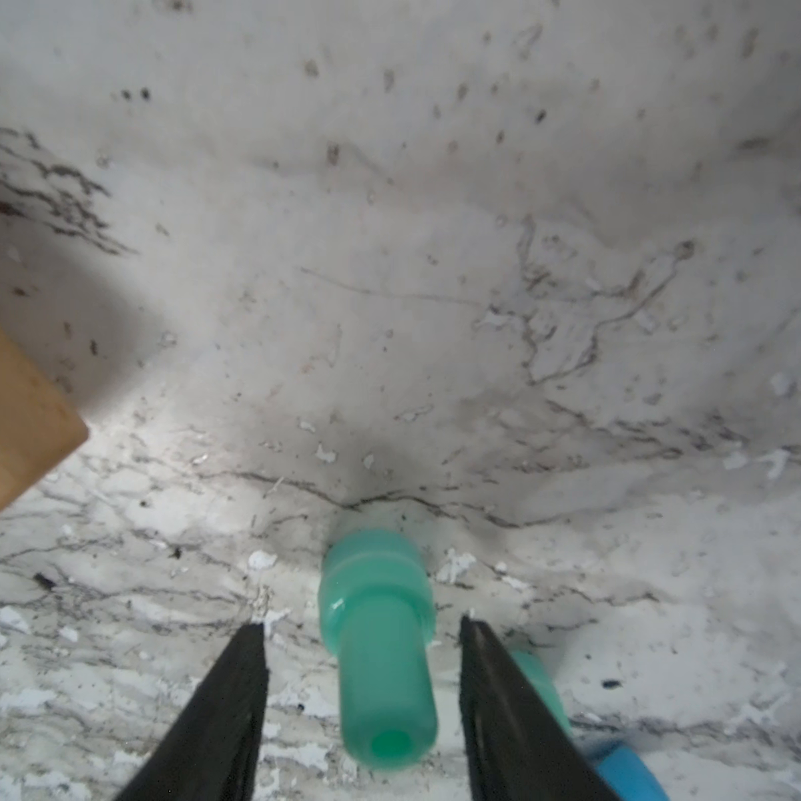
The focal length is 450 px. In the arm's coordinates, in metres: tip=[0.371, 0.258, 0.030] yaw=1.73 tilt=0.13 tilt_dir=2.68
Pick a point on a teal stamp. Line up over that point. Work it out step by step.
Teal stamp: at (376, 659)
Spot straight below the gripper: (353, 653)
Offset right in the picture ~ 0.003 m
Offset up in the picture ~ 0.009 m
Picture right, in the arm's axes = (cos(yaw), sin(yaw)) = (cos(1.73), sin(1.73)) = (-0.159, 0.987)
Picture up, in the arm's axes = (-sin(yaw), cos(yaw)) = (-0.987, -0.159)
Move = offset right * picture right + offset up * picture up = 0.003 * (-0.159, 0.987) + 0.009 * (-0.987, -0.159) = (-0.009, 0.002) m
Target = tip + move = (0.371, 0.258) + (-0.009, 0.002) = (0.362, 0.260) m
Length of the move = sqrt((-0.009)**2 + 0.002**2) = 0.009 m
Lined up before the move (within 0.02 m)? 0.009 < 0.02, so yes
